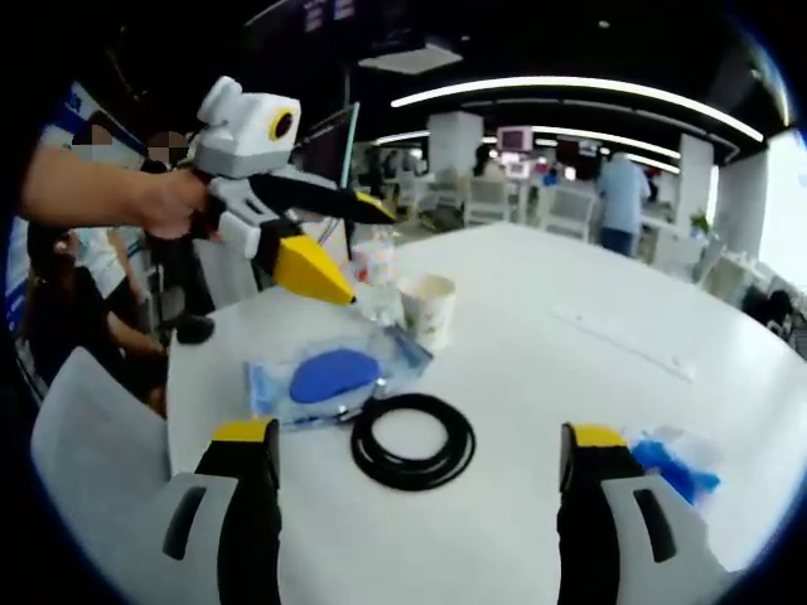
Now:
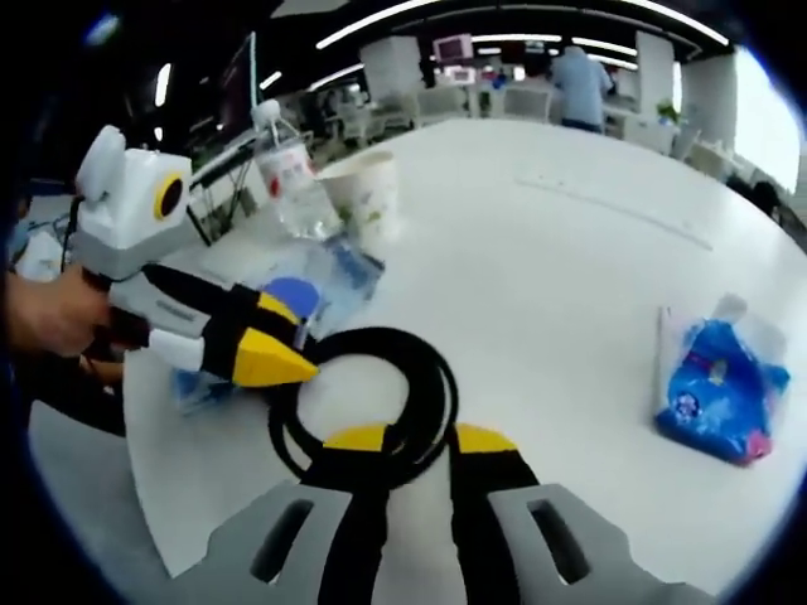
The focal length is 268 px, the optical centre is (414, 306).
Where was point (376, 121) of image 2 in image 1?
[430, 195]
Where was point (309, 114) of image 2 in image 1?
[370, 168]
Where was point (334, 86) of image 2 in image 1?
[398, 146]
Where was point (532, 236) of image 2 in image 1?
[546, 366]
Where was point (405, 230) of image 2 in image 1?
[455, 340]
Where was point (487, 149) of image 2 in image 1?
[529, 269]
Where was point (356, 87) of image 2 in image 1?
[418, 153]
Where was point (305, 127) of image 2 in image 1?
[364, 181]
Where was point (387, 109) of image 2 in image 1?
[442, 185]
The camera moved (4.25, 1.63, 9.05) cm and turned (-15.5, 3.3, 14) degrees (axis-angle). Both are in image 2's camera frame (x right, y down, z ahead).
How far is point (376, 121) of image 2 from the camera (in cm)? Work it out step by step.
Same point in image 1: (430, 195)
Lens distortion: too large to triangulate
Estimated depth ≈ 291.7 cm
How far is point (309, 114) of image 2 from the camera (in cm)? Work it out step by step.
Same point in image 1: (370, 168)
Lens distortion: too large to triangulate
Estimated depth ≈ 352.1 cm
